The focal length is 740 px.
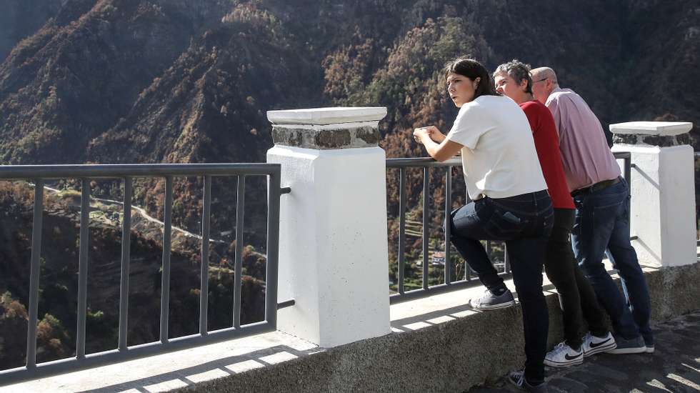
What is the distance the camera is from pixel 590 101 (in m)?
51.9

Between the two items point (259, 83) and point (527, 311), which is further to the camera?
point (259, 83)

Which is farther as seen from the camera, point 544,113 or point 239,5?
point 239,5

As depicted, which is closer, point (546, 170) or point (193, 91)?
point (546, 170)

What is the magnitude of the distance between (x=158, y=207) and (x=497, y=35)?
28589 mm

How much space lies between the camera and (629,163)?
4.33 meters

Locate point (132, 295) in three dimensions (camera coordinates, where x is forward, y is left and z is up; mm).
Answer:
(36469, 10733, -4882)

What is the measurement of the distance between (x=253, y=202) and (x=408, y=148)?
10.9m

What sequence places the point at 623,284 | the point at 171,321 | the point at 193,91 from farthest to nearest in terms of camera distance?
1. the point at 193,91
2. the point at 171,321
3. the point at 623,284

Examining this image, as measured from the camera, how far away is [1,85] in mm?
71312

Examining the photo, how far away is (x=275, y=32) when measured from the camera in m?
66.8

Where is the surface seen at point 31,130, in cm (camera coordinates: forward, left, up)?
(6600, 2842, 590)

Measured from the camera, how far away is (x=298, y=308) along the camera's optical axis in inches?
110

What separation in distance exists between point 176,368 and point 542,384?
1.48 meters

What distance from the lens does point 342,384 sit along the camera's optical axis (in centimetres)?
272

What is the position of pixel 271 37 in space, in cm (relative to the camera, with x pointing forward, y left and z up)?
(6650, 704, 1430)

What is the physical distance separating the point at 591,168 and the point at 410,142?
46.6 m

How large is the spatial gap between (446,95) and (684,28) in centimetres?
1741

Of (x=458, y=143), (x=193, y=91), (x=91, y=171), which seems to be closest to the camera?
(x=91, y=171)

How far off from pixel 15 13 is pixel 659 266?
86493 millimetres

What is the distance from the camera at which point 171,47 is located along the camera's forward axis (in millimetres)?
69688

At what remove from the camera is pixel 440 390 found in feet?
9.95

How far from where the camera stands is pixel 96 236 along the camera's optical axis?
131ft
